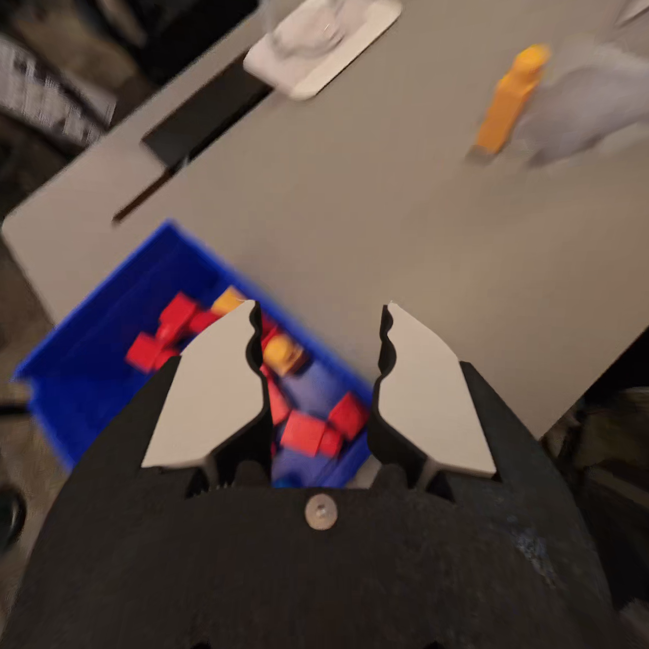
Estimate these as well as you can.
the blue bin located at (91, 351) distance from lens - 296 mm
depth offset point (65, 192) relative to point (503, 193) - 118 mm
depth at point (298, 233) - 365 mm
